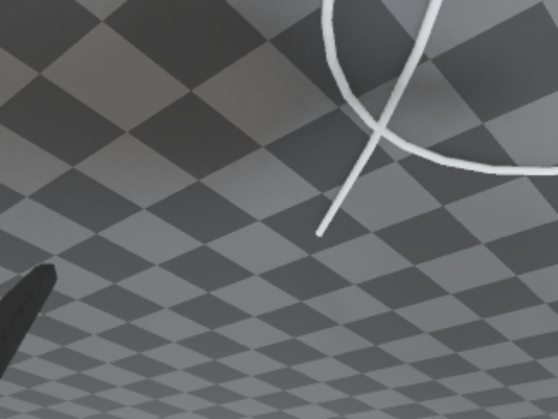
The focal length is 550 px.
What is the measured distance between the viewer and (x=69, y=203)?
325 millimetres

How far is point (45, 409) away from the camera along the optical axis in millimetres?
683

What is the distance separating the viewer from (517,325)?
40.5 cm

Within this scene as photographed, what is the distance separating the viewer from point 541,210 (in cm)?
28.8

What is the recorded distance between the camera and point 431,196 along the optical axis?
0.287 meters

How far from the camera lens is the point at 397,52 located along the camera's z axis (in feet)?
0.693

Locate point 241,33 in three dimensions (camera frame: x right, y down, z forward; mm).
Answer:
(-15, -69, 212)

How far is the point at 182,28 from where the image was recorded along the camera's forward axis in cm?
21.3

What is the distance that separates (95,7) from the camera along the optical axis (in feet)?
0.686

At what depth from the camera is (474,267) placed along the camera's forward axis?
0.343 meters

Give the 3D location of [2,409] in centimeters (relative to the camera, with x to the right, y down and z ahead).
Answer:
(-31.3, 22.3, 69.6)
